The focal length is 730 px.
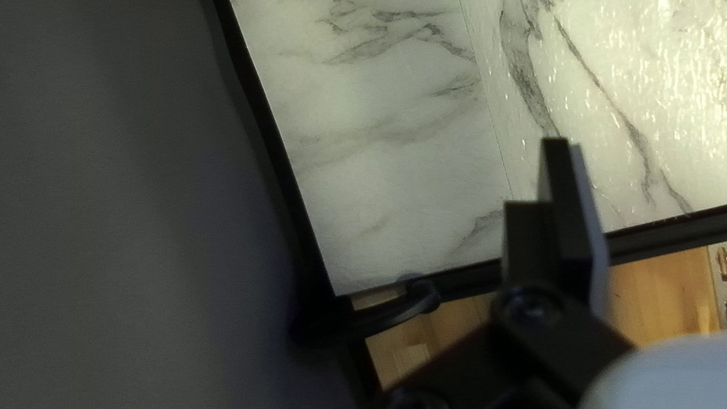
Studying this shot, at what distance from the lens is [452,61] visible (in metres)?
0.522

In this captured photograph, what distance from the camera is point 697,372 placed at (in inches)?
2.91

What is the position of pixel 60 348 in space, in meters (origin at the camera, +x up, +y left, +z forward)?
(-0.065, 0.134, 0.363)

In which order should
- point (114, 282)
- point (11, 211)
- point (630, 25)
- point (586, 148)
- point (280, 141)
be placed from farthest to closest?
1. point (280, 141)
2. point (586, 148)
3. point (630, 25)
4. point (114, 282)
5. point (11, 211)

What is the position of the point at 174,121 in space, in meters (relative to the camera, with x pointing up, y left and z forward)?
(0.051, 0.113, 0.478)

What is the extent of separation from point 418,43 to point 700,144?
21.7 centimetres

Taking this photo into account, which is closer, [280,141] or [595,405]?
[595,405]

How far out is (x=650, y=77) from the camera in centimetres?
50.2

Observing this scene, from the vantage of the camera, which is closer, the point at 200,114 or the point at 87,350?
the point at 87,350

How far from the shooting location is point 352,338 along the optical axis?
57.0 centimetres

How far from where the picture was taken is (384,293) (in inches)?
23.55

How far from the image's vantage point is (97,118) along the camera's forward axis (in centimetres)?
41.1

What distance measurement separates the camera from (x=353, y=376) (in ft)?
2.101

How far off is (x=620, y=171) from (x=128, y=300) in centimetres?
33.9

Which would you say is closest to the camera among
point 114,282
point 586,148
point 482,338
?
point 482,338

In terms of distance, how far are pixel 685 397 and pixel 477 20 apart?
0.463 meters

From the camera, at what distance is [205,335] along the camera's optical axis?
1.555 ft

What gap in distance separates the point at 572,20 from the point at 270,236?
0.270m

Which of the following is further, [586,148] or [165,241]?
[586,148]

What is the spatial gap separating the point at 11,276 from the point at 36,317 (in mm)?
21

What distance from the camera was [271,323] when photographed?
21.74 inches

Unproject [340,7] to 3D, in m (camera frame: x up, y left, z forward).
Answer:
(0.137, 0.015, 0.522)

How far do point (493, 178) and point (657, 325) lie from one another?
18.3 cm
